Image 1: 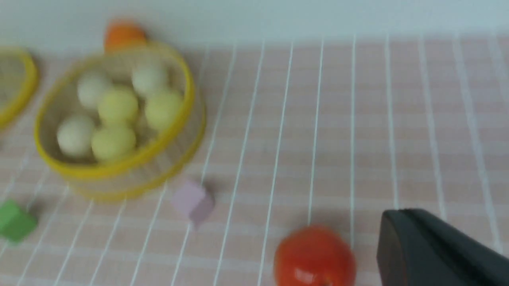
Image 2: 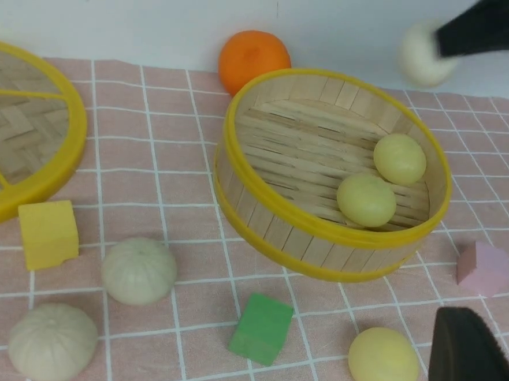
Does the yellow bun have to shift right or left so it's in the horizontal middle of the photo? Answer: left
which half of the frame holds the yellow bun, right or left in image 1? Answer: left
